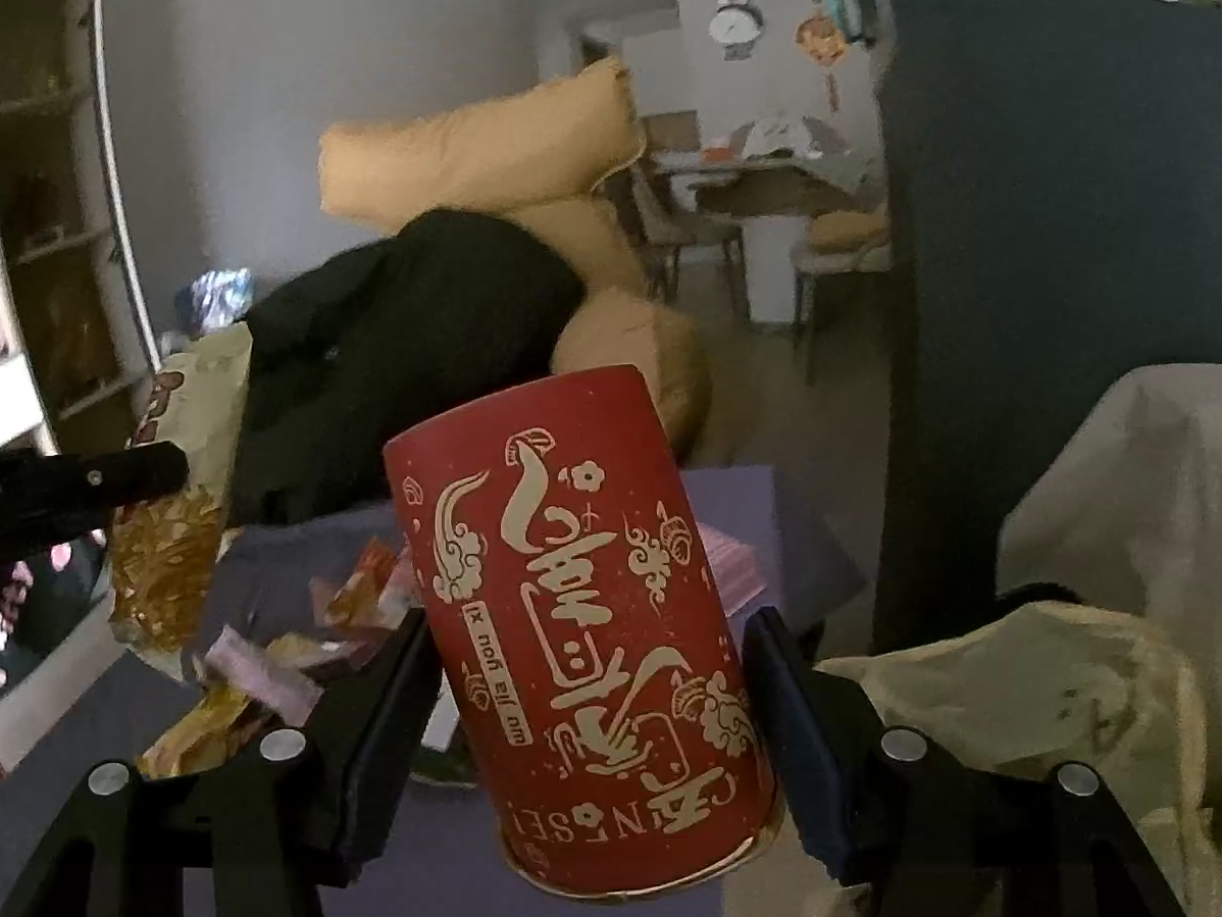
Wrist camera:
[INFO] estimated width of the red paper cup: 1.8 inches
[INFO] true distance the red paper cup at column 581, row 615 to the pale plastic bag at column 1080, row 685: 12.4 inches
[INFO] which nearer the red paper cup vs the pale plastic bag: the red paper cup
